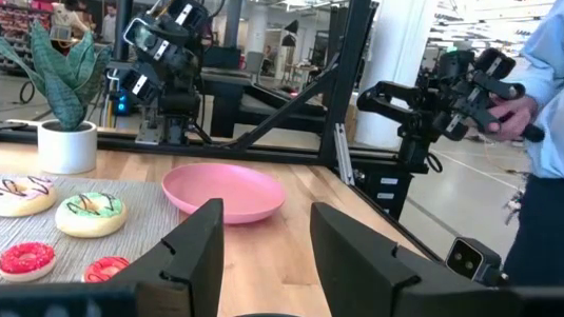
- Relative to the red donut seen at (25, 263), is steering to the left a move away from or toward it?
- toward
- Suppose you trimmed away the left half of the picture. Would most of the red donut remain?
- no
